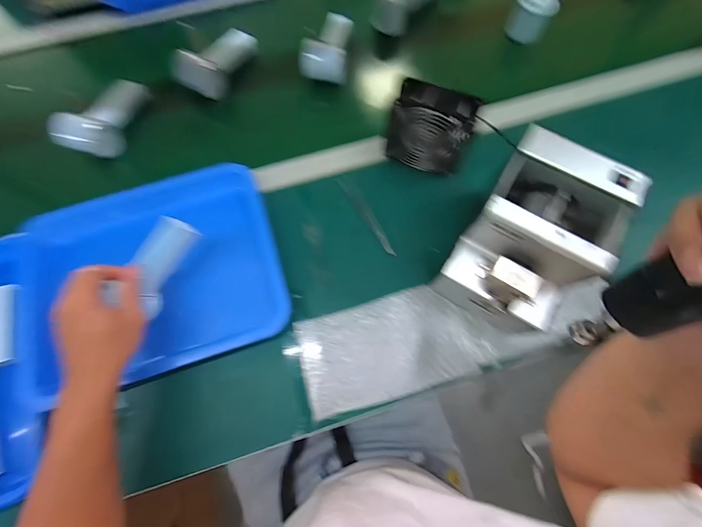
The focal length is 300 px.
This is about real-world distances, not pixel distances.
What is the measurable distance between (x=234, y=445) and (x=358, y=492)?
0.545 feet

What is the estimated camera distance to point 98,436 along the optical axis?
299 millimetres

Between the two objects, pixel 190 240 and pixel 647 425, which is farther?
pixel 190 240

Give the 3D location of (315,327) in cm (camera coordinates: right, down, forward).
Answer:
(-4.9, 8.7, 41.3)

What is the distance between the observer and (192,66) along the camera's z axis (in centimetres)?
49.2

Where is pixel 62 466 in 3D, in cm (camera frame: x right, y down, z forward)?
(-26.6, 18.8, 28.1)

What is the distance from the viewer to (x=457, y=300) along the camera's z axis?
0.417 metres

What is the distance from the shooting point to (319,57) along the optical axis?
49.6 centimetres

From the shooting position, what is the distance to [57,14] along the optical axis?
23.72 inches

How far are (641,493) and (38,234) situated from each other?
695 mm

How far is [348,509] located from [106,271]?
36.6cm

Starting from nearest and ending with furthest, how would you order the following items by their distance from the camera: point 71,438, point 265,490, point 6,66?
point 71,438 < point 265,490 < point 6,66

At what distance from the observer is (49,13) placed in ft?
1.963

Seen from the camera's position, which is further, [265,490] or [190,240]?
[265,490]

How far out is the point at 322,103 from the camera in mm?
578

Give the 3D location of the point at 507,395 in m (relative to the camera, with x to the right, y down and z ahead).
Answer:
(0.510, 0.429, 0.994)

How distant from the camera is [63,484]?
0.278m

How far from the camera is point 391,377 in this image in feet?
1.269

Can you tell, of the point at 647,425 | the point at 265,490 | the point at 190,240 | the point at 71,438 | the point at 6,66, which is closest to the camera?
the point at 647,425

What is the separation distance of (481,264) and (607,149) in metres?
0.287

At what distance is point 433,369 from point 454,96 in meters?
0.347

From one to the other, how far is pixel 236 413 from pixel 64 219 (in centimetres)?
33.9

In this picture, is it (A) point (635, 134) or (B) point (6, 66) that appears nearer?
(A) point (635, 134)
